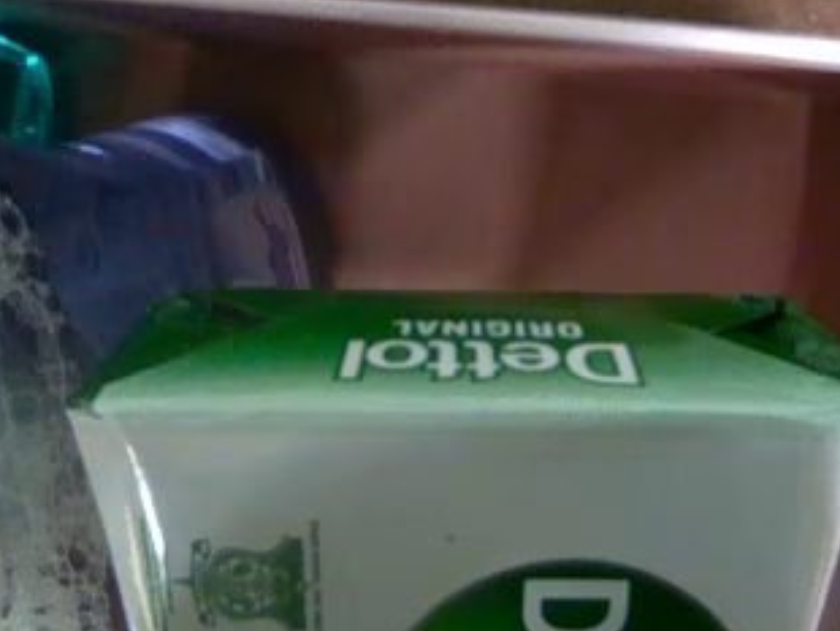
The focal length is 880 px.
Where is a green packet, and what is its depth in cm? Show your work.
Pixel: (478, 507)
Edge pixels: (117, 561), (833, 561)
Span in the image = 833 − 117 = 716 px
Physical span ≈ 5.0 cm
Depth = focal length × physical span ÷ span in the image = 880 × 5.0 ÷ 716 = 6.1 cm
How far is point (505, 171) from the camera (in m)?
0.17
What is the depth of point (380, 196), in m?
0.18
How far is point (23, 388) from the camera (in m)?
0.09
